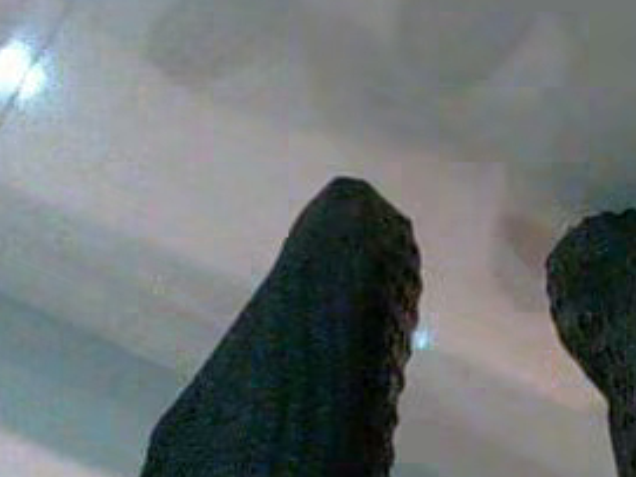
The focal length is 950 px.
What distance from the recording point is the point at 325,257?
81 millimetres

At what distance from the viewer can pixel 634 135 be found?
0.308 ft

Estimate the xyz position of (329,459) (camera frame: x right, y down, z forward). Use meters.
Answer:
(0.001, 0.015, 0.064)

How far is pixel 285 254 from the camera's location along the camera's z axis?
0.270ft

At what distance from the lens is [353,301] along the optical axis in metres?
0.077

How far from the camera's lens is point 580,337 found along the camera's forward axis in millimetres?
89

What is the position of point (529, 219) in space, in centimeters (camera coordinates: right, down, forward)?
(2.6, -0.2, 11.5)

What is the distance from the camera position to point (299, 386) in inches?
2.68

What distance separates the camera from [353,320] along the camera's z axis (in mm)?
75

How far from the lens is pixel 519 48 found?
3.54 inches

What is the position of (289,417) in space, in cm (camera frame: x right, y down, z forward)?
(-0.2, 1.2, 6.6)

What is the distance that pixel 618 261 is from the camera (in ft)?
0.276

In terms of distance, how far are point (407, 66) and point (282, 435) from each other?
0.048 meters

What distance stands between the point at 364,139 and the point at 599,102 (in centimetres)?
3.2
